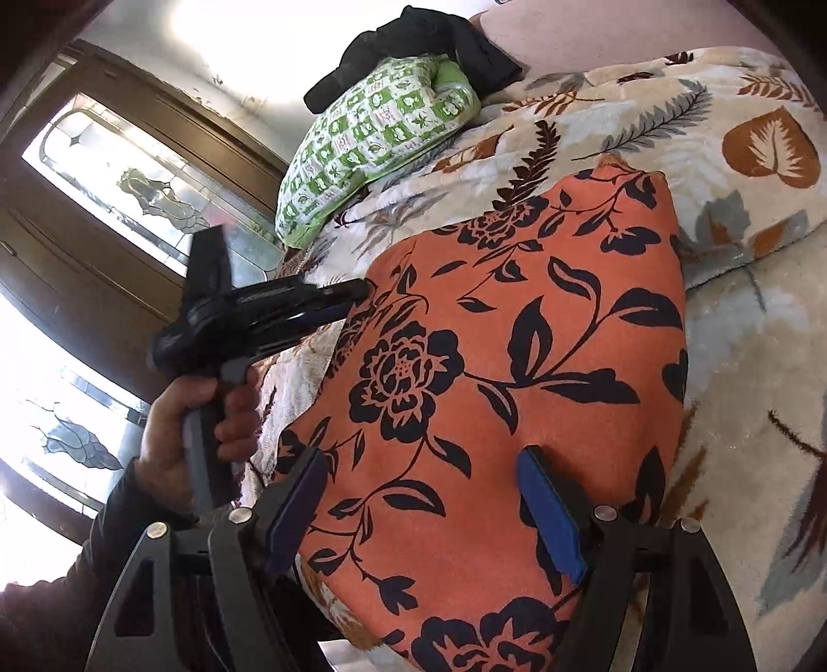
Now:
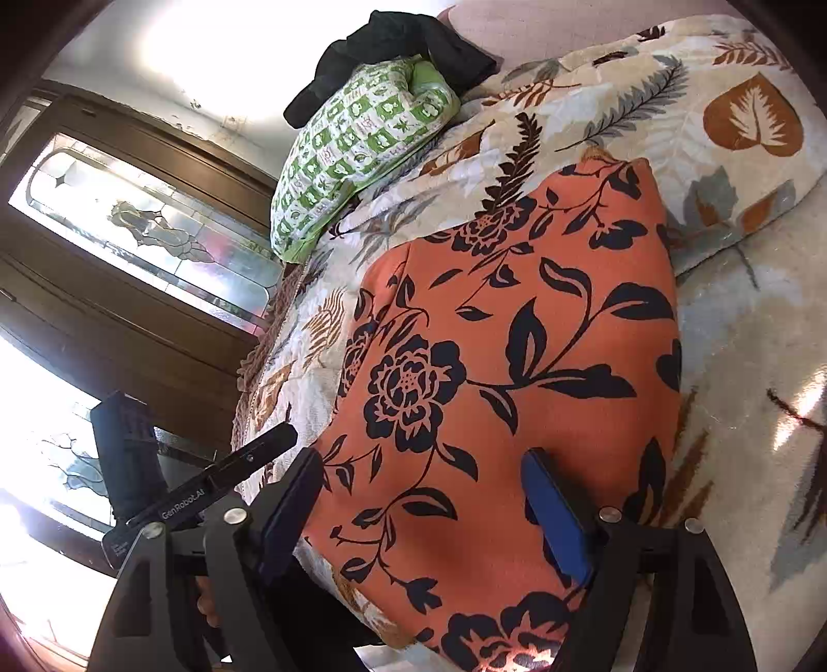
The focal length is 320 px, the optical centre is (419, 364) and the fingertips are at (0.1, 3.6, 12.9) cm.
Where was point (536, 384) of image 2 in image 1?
[539, 385]
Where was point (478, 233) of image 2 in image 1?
[485, 228]
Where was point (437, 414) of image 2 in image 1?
[429, 404]
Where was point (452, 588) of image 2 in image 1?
[430, 589]
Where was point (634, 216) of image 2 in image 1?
[649, 224]
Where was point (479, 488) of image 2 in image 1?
[471, 485]
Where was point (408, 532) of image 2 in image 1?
[387, 526]
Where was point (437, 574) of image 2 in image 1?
[415, 573]
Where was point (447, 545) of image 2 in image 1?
[430, 543]
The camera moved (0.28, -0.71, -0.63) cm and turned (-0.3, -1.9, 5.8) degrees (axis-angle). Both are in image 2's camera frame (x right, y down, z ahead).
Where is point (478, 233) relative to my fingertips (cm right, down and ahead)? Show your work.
In image 1: (485, 228)
Lens distortion: too large to triangulate
Estimated depth ≈ 21.0 cm
Right of the camera ≈ 4.2 cm
Down from the camera ≈ -9.3 cm
Offset = (right, down, depth) − fingertips = (4.2, -9.3, 21.0) − (0.1, 3.6, 12.9) = (4.1, -12.9, 8.1) cm
Is that point where the fingertips would close? no
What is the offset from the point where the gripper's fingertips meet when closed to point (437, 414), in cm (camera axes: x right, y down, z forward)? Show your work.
In image 1: (429, 404)
Lens distortion: small
Corrected for the turn = (429, 404) rotated by (0.3, 1.9, -5.8) degrees = (444, 401)
Disparity in y = 401 − 414 = -13 px
Pixels from centre = 401 − 364 = 37 px
Depth = (focal length × move down − pixels from centre × move ahead) ÷ disparity = (320 × (-0.71) − 37 × (-0.63)) ÷ (-13) = (-227.2 − (-23.31)) ÷ (-13) = -203.89 ÷ (-13) = 15.7 cm
Right of the camera = (x − centre x) × depth ÷ focal length = (437 − 419) × 15.7 ÷ 320 = 0.9 cm
Down from the camera = (y − centre y) × depth ÷ focal length = (414 − 364) × 15.7 ÷ 320 = 2.5 cm
Offset = (right, down, depth) − fingertips = (0.9, 2.5, 15.7) − (0.1, 3.6, 12.9) = (0.8, -1.1, 2.8) cm
Is that point where the fingertips would close? no
